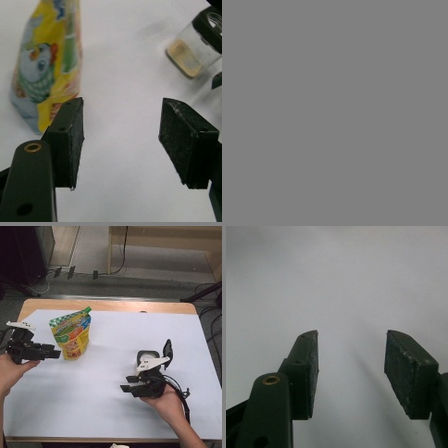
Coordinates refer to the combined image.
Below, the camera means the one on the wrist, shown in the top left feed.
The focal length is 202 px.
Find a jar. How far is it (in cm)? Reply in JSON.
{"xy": [204, 43], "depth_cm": 29.8}
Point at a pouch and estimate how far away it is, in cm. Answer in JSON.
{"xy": [47, 65], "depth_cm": 16.3}
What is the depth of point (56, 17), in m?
0.145
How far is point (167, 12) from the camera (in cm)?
41.8
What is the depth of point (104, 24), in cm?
32.5
